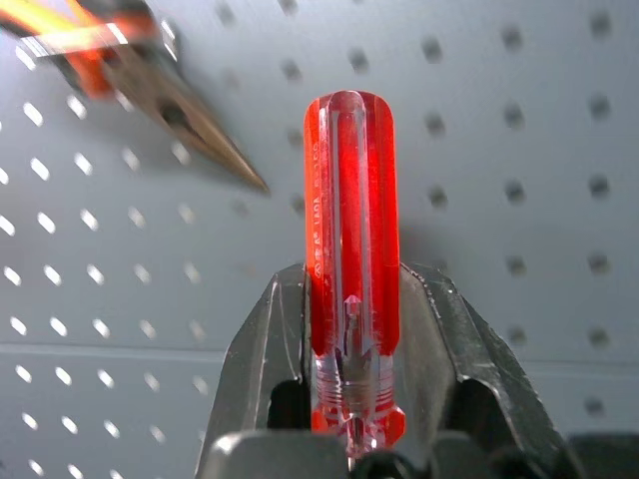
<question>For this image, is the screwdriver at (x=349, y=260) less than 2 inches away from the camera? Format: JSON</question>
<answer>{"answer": false}</answer>
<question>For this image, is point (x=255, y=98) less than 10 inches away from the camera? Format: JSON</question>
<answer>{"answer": true}</answer>
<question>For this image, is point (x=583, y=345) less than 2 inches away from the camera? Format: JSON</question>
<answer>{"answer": false}</answer>
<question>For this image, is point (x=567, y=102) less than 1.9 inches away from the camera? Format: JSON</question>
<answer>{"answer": false}</answer>
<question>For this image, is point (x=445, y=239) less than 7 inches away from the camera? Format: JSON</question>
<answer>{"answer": true}</answer>
